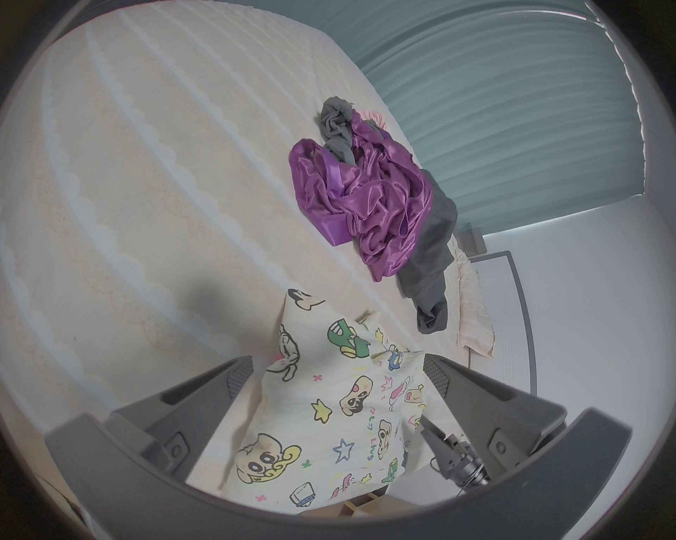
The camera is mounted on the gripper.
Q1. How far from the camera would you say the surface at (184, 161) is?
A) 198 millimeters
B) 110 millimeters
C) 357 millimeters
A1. B)

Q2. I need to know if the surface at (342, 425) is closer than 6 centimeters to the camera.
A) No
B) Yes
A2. A)

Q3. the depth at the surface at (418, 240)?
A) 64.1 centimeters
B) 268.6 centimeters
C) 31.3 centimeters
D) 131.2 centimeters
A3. C)

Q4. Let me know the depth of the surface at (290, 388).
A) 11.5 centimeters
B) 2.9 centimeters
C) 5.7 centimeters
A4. A)

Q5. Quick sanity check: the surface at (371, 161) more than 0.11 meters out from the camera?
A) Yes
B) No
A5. A)

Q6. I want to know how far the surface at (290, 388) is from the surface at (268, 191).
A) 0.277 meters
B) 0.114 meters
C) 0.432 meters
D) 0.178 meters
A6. D)

